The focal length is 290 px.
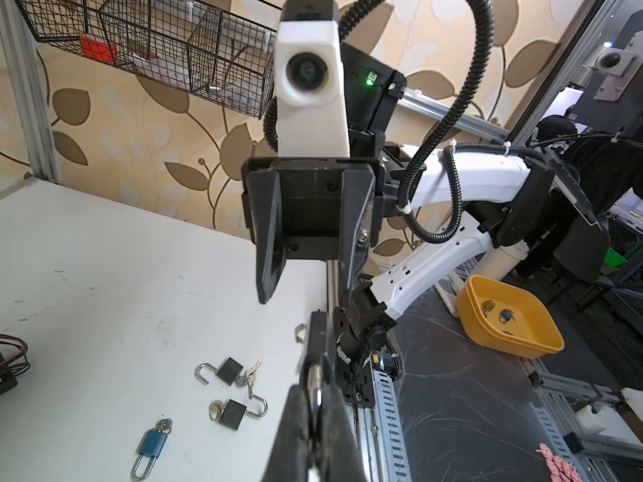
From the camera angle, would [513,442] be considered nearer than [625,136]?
No

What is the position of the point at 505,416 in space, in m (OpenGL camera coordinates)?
(0.370, -0.329, -0.590)

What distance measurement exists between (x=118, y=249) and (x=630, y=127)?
0.953 metres

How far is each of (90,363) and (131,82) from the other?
52.9cm

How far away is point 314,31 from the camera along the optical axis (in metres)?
0.140

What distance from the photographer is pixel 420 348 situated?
64.8 centimetres

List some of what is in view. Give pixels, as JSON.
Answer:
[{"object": "yellow tub", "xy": [531, 334]}]

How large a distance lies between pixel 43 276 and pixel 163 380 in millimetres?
283

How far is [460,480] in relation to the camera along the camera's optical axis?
465 mm

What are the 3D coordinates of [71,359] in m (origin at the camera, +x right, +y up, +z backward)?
(-0.361, -0.159, -0.410)

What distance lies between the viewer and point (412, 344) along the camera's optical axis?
0.653m

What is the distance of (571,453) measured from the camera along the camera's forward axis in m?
0.574

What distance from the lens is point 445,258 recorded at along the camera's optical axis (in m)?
0.458

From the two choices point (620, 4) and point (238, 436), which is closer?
point (238, 436)

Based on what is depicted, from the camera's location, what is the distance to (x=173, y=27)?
530mm

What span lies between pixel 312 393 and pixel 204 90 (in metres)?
0.538

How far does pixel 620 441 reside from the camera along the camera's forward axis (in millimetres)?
610

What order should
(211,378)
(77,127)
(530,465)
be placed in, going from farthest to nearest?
1. (77,127)
2. (530,465)
3. (211,378)
